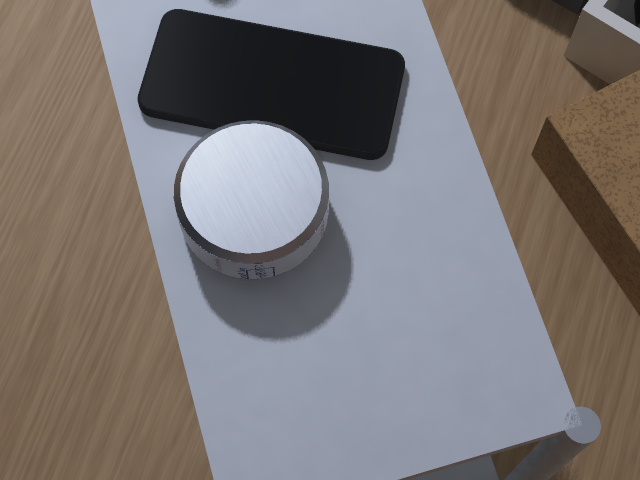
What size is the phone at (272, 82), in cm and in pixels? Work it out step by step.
Physical size ≈ 15.0 cm
Opposite edges: (149, 59), (396, 107)
Size in the image = √((396 − 149)² + (107 − 59)²) = 252 px
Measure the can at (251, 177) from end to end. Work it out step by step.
Physical size ≈ 8.8 cm
Opposite edges: (251, 121), (251, 279)
Size in the image = 279 − 121 = 158 px
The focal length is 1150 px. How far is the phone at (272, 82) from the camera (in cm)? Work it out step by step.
Depth = focal length × physical size ÷ size in the image = 1150 × 15.0 ÷ 252 = 68.5 cm
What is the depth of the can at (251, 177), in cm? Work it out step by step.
Depth = focal length × physical size ÷ size in the image = 1150 × 8.8 ÷ 158 = 64.1 cm
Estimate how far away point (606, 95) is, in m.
0.912
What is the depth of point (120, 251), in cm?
93.8
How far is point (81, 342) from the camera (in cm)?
91.0
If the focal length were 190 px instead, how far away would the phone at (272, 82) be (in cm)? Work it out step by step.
Depth = focal length × physical size ÷ size in the image = 190 × 15.0 ÷ 252 = 11.3 cm
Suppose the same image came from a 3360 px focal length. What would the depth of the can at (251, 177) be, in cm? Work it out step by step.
Depth = focal length × physical size ÷ size in the image = 3360 × 8.8 ÷ 158 = 187.1 cm
